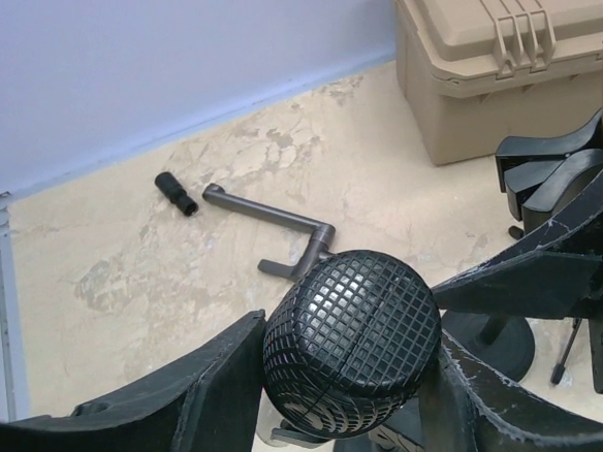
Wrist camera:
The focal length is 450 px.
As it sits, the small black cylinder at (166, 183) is 25 mm tall.
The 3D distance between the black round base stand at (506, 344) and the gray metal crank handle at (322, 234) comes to 254 mm.
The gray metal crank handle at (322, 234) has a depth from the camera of 560 mm.
